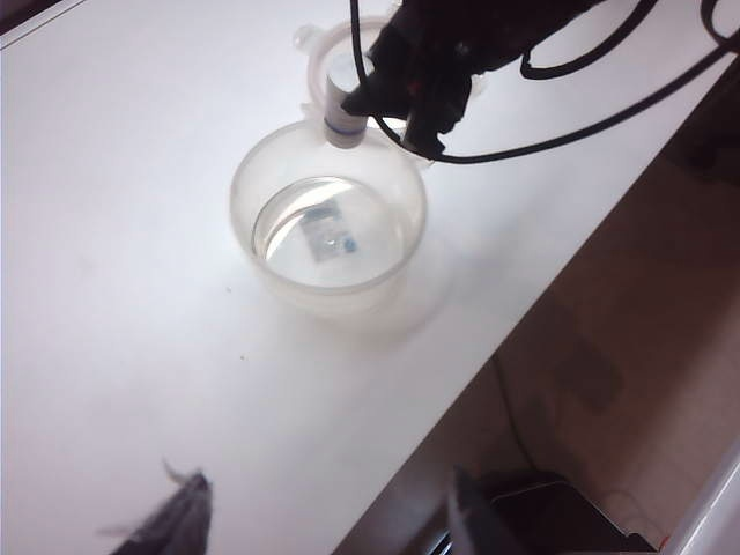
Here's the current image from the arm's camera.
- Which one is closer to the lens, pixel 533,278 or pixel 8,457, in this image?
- Pixel 8,457
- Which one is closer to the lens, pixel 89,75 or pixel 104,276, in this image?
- Pixel 104,276
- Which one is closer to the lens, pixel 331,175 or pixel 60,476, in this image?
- Pixel 60,476
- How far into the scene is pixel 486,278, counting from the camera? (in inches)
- 19 inches
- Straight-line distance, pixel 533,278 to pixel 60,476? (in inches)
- 16 inches
